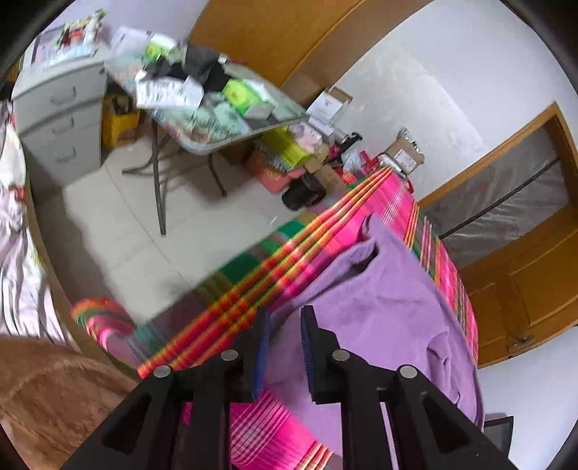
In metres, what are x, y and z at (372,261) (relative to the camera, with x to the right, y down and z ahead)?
(0.102, 0.009, 0.251)

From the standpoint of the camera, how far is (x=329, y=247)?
25.6 cm

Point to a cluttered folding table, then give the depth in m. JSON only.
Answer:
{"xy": [202, 105], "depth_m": 0.437}

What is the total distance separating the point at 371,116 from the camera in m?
1.138

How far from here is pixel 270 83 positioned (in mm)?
735

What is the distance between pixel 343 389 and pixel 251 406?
0.105 m

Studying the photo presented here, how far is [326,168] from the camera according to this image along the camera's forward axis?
4.072 ft

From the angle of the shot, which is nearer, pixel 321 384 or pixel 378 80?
pixel 321 384

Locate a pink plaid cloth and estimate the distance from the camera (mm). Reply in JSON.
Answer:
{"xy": [253, 289], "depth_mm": 177}

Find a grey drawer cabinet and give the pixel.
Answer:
[61,109]

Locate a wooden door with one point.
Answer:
(524, 289)

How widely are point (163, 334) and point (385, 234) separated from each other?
1.021 ft

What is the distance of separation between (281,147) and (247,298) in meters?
1.121

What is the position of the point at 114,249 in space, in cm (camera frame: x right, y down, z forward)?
(-68.7, -1.6, 68.4)

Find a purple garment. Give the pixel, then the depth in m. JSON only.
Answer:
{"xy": [379, 300], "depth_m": 0.249}

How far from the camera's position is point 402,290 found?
0.277 meters

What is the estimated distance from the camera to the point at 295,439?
13.3cm

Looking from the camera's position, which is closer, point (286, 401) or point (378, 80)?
point (286, 401)

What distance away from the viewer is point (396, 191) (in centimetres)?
53.5

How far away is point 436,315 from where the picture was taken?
0.967ft

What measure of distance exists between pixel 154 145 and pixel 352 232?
74.1 cm
